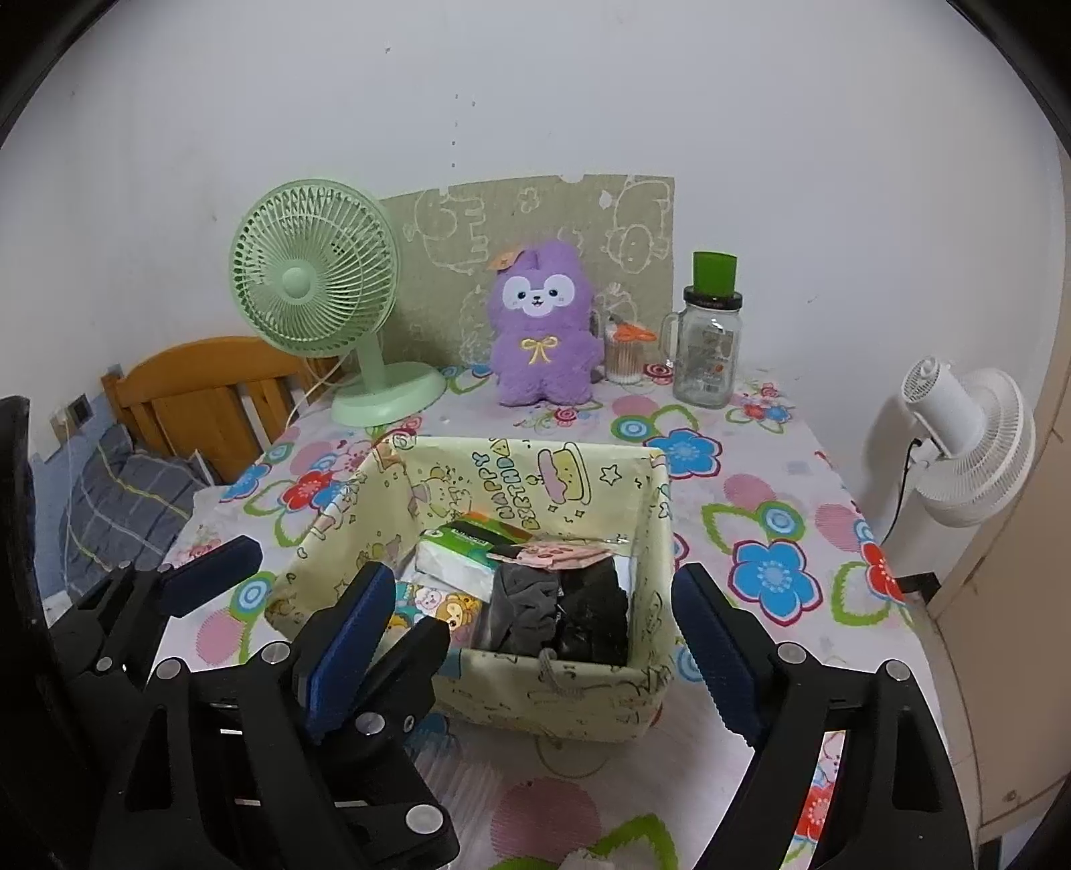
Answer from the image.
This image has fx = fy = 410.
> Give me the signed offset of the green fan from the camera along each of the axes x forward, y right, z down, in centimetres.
34.4, -22.5, -20.9
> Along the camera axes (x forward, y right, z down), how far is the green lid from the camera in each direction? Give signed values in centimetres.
39.1, 19.8, -20.8
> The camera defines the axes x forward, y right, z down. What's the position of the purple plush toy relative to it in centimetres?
47.8, 1.4, -12.2
